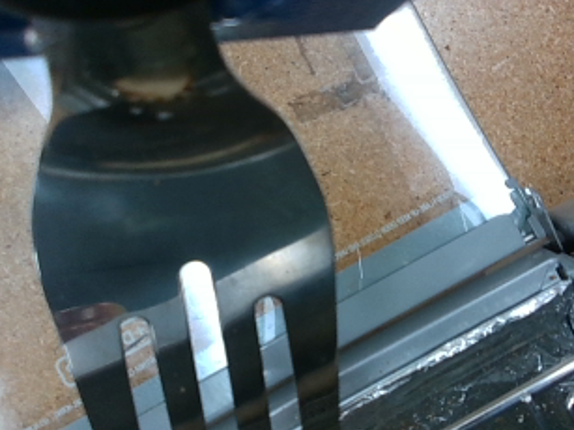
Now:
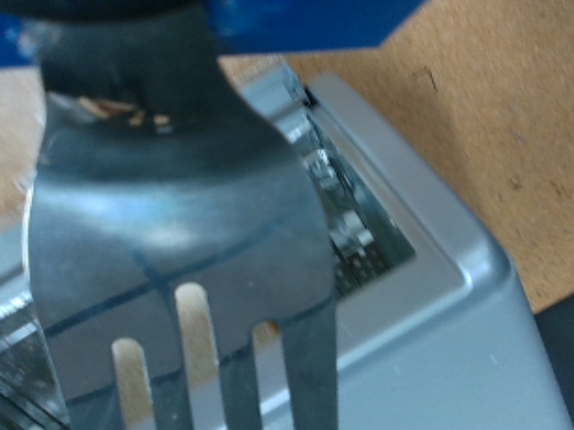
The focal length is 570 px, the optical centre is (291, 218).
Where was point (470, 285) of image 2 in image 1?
out of view
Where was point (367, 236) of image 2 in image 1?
out of view
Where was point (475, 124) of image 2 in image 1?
out of view
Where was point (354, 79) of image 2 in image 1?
out of view
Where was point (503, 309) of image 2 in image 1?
out of view
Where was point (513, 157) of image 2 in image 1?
out of view
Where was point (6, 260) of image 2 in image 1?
out of view
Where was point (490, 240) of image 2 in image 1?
out of view
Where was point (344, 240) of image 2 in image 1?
out of view
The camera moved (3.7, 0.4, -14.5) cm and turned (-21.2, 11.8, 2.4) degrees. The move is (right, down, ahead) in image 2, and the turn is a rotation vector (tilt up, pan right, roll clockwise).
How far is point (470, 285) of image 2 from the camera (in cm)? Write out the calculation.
Same point in image 1: out of view, so can't triangulate
Depth ≈ 21.6 cm
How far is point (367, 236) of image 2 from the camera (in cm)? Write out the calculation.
Same point in image 1: out of view, so can't triangulate
Depth ≈ 38.5 cm
